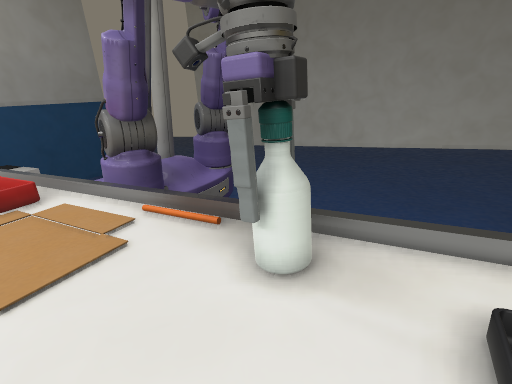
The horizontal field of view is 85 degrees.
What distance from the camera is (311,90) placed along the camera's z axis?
222.34 inches

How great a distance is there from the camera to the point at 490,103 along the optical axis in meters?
4.390

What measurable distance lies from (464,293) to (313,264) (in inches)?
5.52

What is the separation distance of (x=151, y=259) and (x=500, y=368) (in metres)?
0.337

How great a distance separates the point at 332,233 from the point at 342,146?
5.657 m

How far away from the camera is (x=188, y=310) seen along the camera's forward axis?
0.861 ft

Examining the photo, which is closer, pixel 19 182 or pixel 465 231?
pixel 465 231

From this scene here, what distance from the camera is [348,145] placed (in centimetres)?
563.4

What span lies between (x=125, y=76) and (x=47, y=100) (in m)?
4.536

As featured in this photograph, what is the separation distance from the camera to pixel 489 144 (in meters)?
4.553

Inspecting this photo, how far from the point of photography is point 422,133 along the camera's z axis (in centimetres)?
495.5

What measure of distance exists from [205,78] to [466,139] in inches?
208.70

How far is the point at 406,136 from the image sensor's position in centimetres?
509.0

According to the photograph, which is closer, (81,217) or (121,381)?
(121,381)

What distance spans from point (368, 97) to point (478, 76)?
160.8cm

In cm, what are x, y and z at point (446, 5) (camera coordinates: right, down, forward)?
(290.6, -284.5, 428.1)

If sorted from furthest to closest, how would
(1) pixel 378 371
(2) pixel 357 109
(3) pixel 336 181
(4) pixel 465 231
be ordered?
(2) pixel 357 109, (3) pixel 336 181, (4) pixel 465 231, (1) pixel 378 371

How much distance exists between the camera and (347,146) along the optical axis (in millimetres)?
5649

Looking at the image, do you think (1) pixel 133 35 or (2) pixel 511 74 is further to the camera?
(2) pixel 511 74

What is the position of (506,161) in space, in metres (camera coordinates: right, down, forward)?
(3.421, -0.417, 3.832)

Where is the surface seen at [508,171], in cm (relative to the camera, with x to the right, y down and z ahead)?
(307.4, -25.0, 341.6)

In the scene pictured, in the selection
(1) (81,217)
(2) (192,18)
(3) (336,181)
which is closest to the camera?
(1) (81,217)

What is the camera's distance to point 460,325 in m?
0.224
